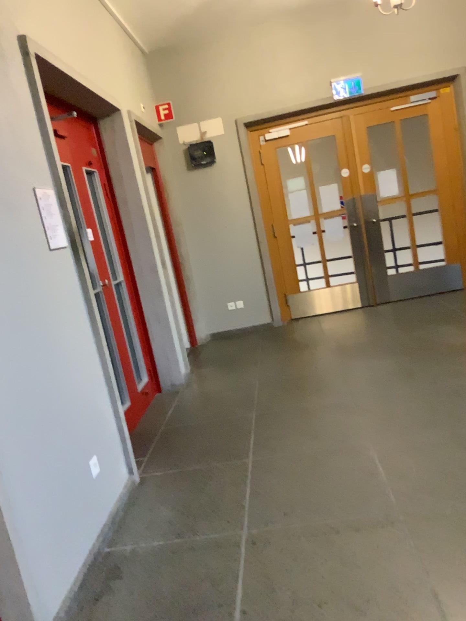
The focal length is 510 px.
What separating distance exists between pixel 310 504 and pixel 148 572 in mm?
791

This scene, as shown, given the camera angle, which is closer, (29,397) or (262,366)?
(29,397)

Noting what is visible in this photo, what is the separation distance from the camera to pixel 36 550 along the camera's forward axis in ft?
6.07

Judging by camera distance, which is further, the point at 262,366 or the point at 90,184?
the point at 262,366

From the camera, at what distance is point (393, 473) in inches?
100

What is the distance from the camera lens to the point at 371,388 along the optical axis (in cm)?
370

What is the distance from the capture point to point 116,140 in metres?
4.15

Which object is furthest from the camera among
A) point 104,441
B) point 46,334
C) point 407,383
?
point 407,383

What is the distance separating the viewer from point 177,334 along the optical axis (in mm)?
4668

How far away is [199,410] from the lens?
3.99 m

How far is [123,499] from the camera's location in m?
2.76

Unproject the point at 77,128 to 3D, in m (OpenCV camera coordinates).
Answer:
(-1.10, -1.25, 3.66)

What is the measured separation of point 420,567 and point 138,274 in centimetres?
310

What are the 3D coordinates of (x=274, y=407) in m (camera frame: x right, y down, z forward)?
(0.31, 0.76, 3.73)

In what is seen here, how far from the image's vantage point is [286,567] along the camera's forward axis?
2.03 m

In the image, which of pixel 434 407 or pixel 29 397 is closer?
pixel 29 397

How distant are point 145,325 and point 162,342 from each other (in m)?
0.23

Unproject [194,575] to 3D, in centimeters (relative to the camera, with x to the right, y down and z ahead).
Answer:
(-15, 111, 210)

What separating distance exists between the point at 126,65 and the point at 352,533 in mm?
4415

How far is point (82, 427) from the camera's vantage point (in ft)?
7.96

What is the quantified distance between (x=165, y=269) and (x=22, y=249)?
2.41 meters

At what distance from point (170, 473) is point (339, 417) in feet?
3.73

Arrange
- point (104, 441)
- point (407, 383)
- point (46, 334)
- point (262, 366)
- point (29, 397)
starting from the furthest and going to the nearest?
point (262, 366), point (407, 383), point (104, 441), point (46, 334), point (29, 397)
